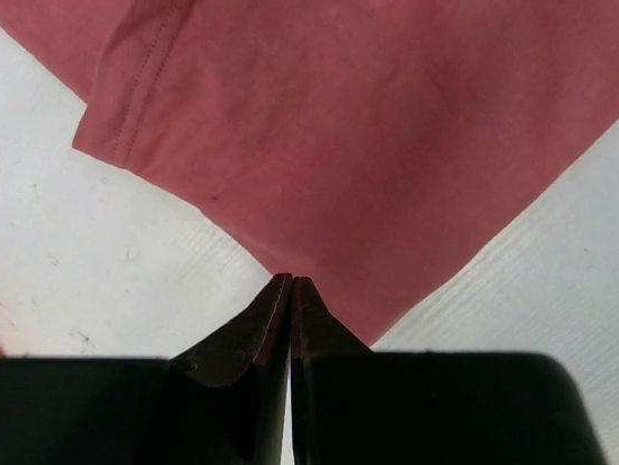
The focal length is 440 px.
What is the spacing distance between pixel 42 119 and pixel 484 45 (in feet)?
0.682

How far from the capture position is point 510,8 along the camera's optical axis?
0.576ft

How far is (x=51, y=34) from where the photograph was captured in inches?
7.80

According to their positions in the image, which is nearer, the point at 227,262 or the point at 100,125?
the point at 100,125

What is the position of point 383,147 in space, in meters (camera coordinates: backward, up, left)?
(-0.194, 0.037, -0.033)

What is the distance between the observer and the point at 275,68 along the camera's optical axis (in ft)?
0.622

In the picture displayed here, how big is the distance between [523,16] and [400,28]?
0.160 feet

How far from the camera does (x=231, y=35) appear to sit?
183 mm

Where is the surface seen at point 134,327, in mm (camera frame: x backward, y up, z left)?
(-240, -52, 96)

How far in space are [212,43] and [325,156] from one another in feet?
0.218

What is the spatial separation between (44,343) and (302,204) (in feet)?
0.569

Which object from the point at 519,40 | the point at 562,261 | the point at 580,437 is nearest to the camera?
the point at 580,437

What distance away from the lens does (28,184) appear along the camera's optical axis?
22.5 centimetres

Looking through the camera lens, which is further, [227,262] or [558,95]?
[227,262]

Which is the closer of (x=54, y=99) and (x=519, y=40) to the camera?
(x=519, y=40)

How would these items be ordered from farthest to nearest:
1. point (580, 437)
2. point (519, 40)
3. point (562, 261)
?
1. point (562, 261)
2. point (519, 40)
3. point (580, 437)

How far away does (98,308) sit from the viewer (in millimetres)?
240

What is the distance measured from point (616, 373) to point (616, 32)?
0.520 ft

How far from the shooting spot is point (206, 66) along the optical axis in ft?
0.602

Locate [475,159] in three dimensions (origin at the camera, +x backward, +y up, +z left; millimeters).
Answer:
(-191, 32, -72)

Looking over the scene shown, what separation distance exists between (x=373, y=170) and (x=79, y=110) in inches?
5.71

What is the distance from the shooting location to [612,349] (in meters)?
0.214

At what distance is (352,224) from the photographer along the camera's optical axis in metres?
0.204
